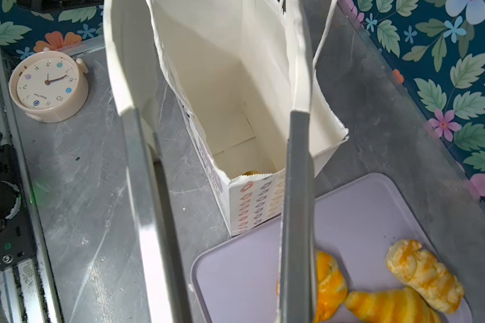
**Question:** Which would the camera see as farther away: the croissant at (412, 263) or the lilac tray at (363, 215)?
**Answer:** The lilac tray.

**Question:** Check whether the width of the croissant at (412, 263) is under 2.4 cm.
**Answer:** Nope.

